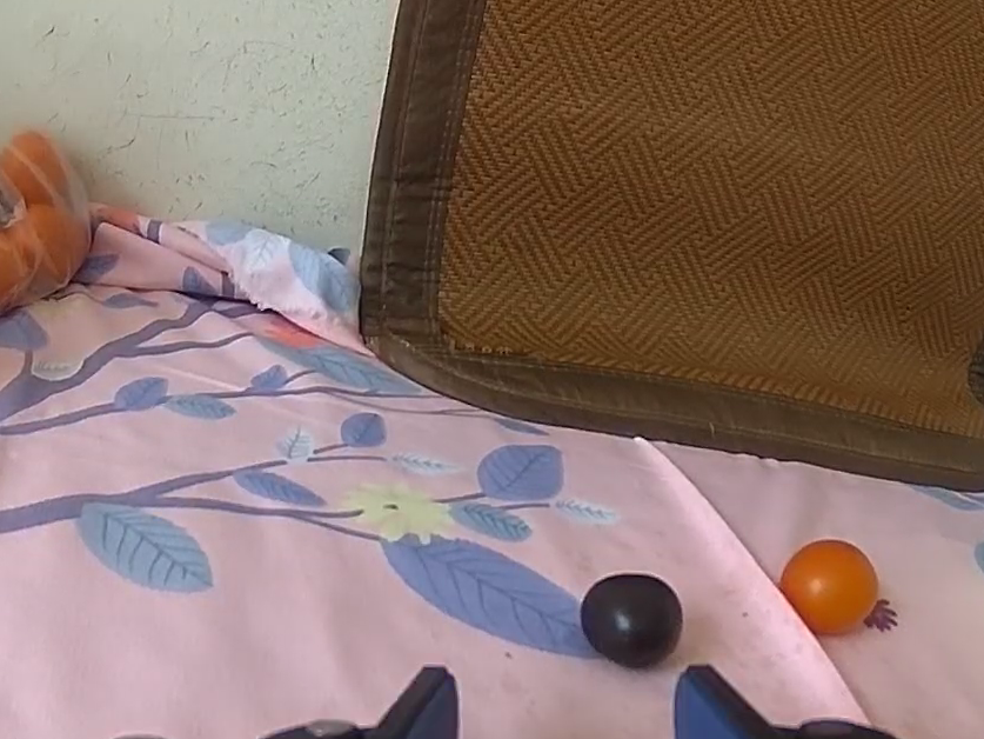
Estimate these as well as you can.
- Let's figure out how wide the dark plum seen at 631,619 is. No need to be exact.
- ~0.03m.
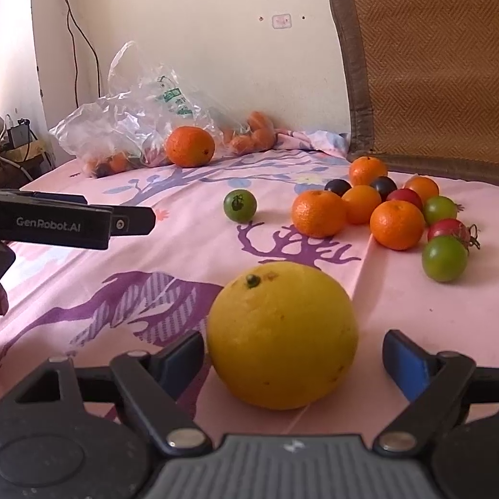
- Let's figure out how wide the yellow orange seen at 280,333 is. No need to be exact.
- ~0.06m.
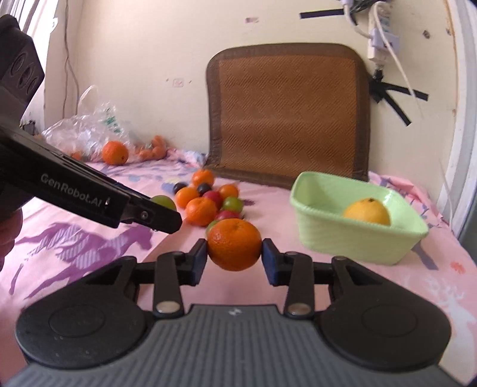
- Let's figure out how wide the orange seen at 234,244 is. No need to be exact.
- ~0.03m.
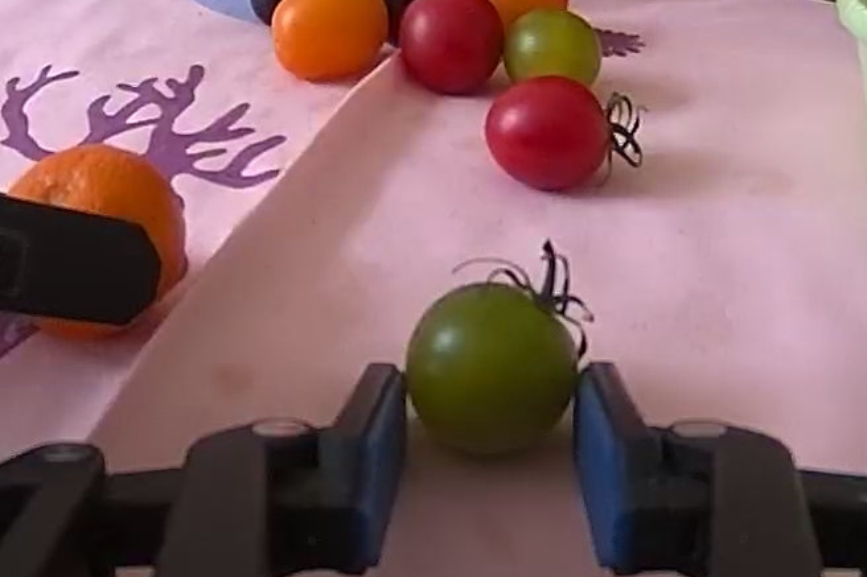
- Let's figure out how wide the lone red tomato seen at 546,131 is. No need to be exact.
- ~0.03m.
